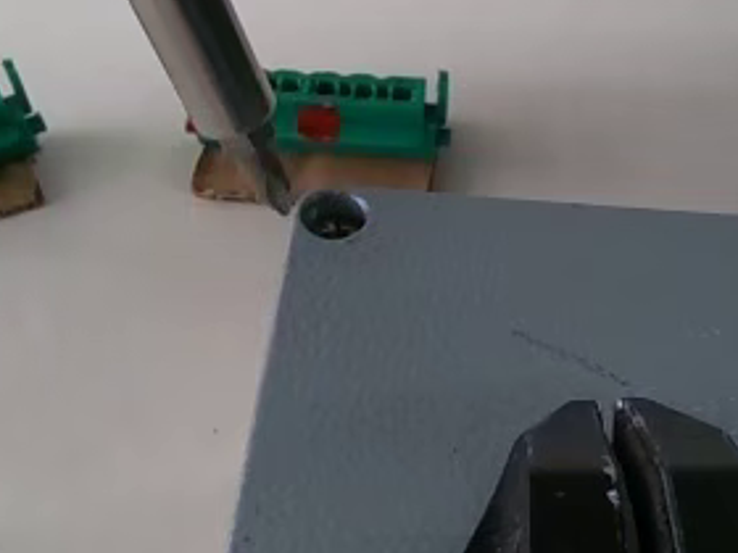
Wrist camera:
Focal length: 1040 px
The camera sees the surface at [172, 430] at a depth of 7 in.
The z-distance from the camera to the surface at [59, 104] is 9 in.
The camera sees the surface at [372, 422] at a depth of 4 in.
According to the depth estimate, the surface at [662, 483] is 3 in from the camera.
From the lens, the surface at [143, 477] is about 7 in away.
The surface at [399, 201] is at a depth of 5 in.
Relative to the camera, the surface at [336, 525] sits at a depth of 4 in.
